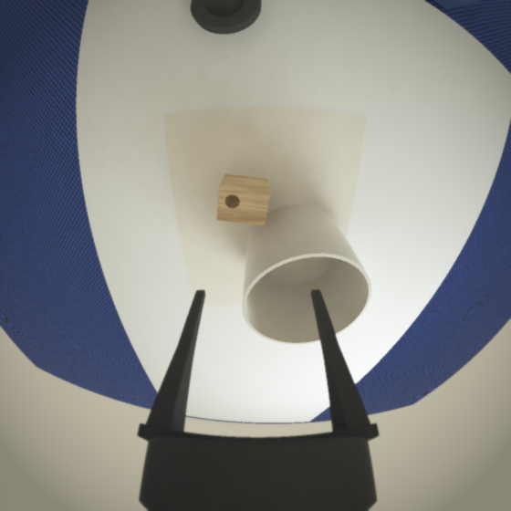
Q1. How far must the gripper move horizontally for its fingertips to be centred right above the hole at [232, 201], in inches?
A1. 1.3

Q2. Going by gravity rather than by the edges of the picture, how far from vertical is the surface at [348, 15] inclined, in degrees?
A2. 90

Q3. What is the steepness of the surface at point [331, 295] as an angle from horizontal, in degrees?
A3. 89

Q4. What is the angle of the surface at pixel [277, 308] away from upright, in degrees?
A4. 1

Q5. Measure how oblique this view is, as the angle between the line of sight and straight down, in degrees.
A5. 35

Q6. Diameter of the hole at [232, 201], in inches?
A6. 0.7

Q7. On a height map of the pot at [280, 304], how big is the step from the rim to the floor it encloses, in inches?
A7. 5.2

